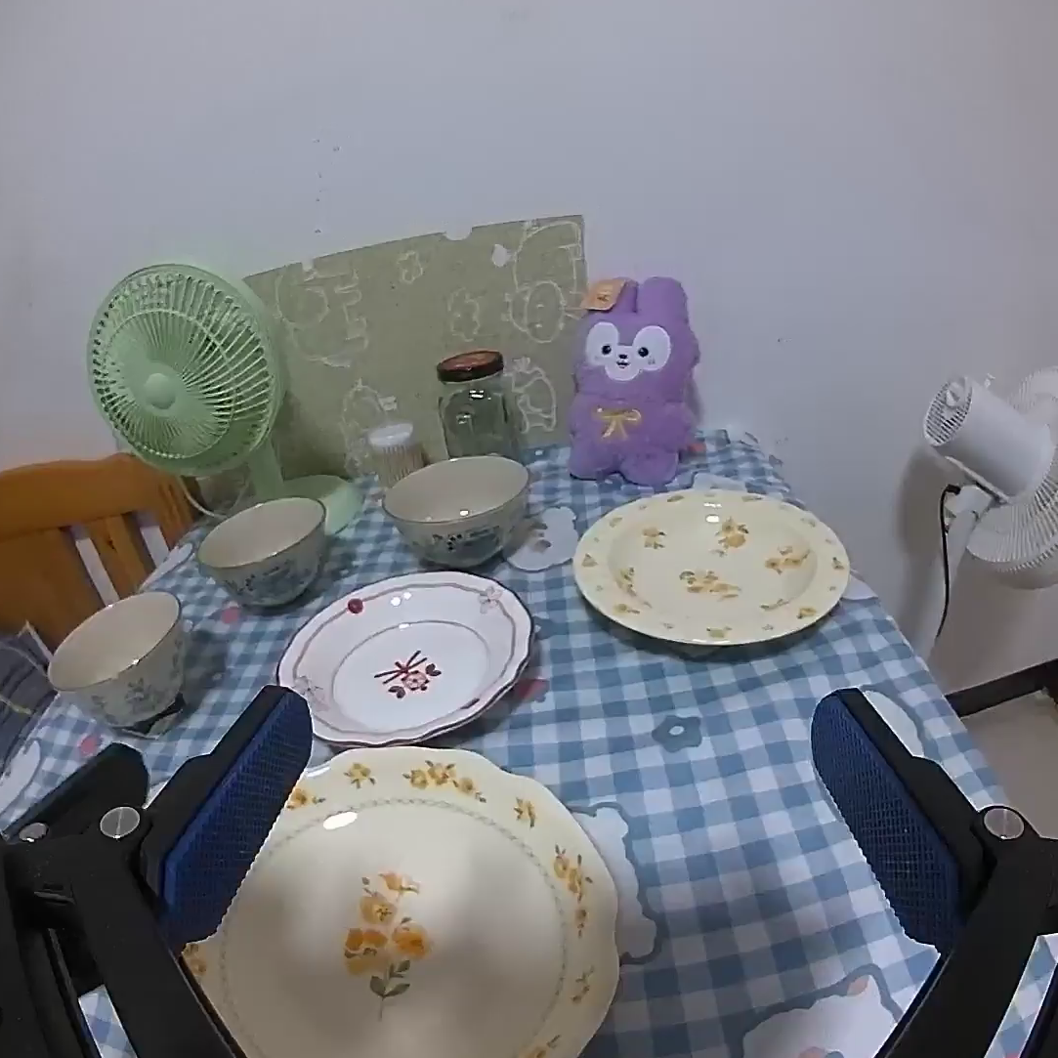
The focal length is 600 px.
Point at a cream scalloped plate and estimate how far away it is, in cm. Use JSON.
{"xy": [693, 566], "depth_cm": 47.3}
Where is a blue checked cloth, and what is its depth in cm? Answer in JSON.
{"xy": [769, 914], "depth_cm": 22.2}
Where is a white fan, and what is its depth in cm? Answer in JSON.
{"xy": [1045, 455], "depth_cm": 53.3}
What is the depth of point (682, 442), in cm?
61.1
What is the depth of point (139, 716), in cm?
33.3
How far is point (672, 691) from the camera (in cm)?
36.5
